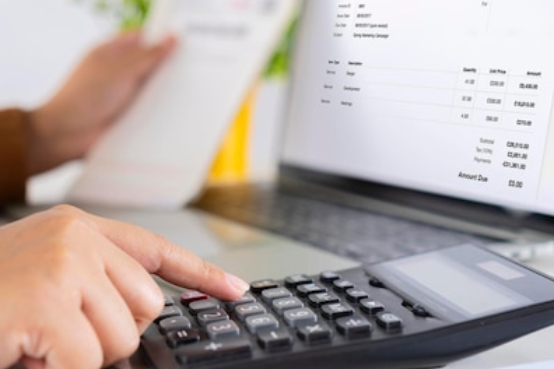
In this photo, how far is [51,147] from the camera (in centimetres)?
89

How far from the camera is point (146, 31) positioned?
0.93 m

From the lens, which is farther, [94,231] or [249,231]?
[249,231]

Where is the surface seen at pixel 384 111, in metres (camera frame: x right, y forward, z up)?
(0.08, 0.60, 0.05)

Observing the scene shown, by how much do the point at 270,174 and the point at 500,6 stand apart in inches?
20.2

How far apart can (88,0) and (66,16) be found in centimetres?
8

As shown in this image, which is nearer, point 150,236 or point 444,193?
point 150,236

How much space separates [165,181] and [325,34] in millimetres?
245

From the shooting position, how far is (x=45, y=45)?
74.9 inches

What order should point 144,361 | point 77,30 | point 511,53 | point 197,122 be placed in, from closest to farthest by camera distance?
point 144,361, point 511,53, point 197,122, point 77,30

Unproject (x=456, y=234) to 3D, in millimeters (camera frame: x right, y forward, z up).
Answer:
(143, 678, -39)

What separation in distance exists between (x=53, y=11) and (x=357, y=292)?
5.27 feet

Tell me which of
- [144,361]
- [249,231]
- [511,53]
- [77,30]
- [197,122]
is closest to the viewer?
[144,361]

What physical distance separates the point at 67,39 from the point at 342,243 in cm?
143

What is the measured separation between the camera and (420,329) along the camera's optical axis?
418 millimetres

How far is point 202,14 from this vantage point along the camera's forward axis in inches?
36.3

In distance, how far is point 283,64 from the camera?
1051 millimetres

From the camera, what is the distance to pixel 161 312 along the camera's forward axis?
1.43 ft

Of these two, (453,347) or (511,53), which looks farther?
(511,53)

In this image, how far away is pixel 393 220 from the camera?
0.74 meters

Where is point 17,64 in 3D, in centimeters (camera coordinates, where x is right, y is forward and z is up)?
(-58, 188, 27)

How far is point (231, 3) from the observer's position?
917mm

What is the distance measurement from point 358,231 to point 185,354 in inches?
13.3
